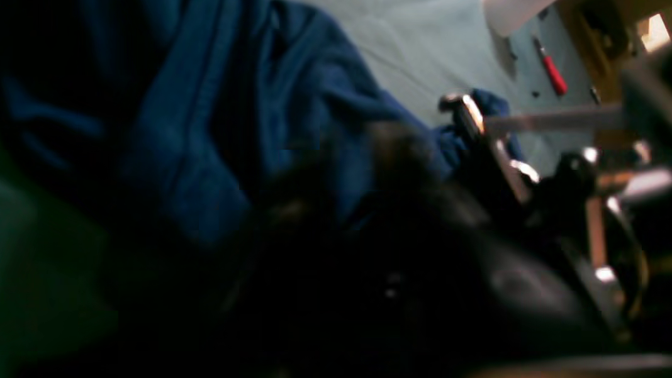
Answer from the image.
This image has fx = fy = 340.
From where the camera sits, does point (396, 18) lie nearer than point (20, 186)?

No.

the depth at point (87, 336)? A rough figure will do. Use a full sentence.

From the viewpoint of this photo, point (87, 336) is 13 cm away.

What's the depth to point (20, 197)? A rough figure will do. Use a full sentence.

The estimated depth of point (20, 197) from the camera is 13 cm.

If I'm looking through this camera, how far away is point (17, 306)? A rough figure will do. Use a full sentence.

Point (17, 306) sits 12 cm from the camera.

